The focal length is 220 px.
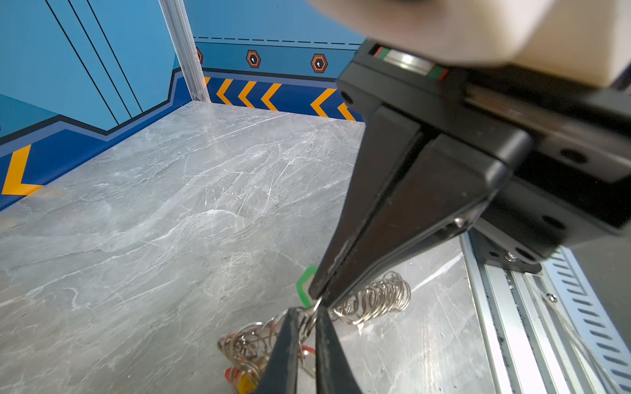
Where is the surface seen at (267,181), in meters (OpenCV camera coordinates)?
(-0.074, -0.020, 0.408)

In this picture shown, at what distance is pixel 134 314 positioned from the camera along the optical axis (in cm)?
24.5

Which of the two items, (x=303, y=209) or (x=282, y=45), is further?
(x=282, y=45)

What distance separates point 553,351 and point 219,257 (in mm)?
378

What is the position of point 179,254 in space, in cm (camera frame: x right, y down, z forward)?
(-17.4, 7.8, 29.9)

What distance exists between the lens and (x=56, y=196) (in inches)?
15.14

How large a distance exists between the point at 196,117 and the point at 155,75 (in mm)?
162

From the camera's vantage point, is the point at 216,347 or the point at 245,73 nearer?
the point at 216,347

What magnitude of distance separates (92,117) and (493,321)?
784 mm

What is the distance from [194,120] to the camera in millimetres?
589

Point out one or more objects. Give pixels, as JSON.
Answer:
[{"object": "keyring", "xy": [379, 296]}]

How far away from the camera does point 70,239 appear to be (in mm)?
319

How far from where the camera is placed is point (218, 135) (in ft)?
1.75

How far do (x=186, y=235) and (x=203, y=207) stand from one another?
5.5 centimetres

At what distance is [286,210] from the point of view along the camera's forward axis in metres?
0.36

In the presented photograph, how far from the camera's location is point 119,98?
53.8cm

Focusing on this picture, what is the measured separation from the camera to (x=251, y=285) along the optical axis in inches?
10.54

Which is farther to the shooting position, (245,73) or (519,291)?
(245,73)
